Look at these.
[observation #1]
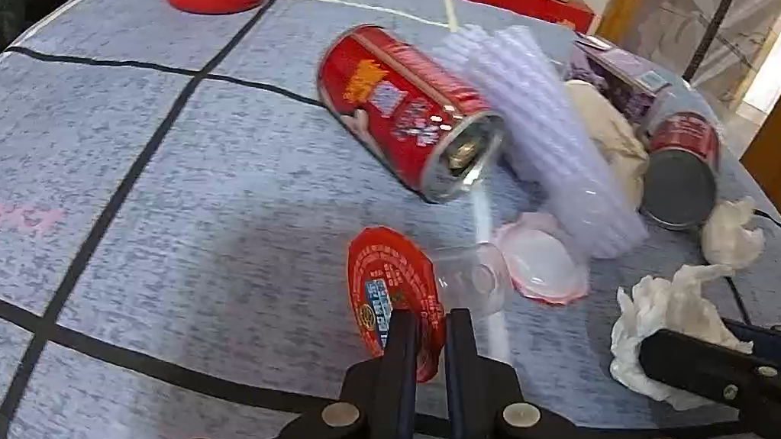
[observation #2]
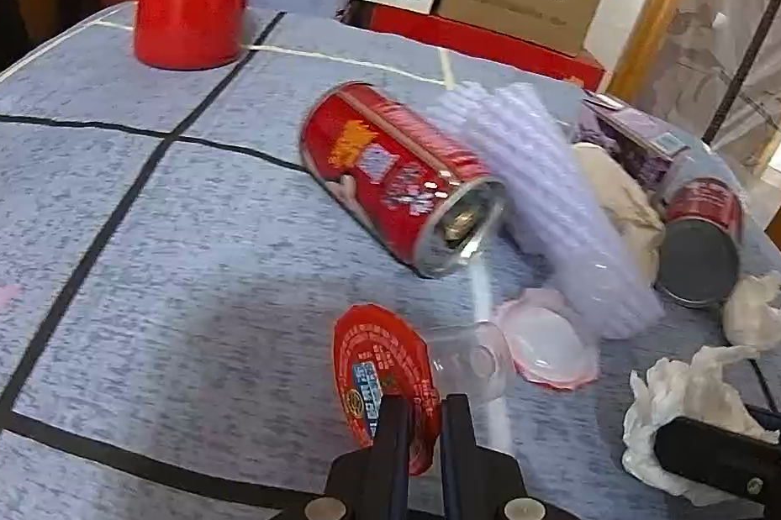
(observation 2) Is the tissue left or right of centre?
right
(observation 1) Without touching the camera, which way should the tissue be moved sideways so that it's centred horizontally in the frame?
left
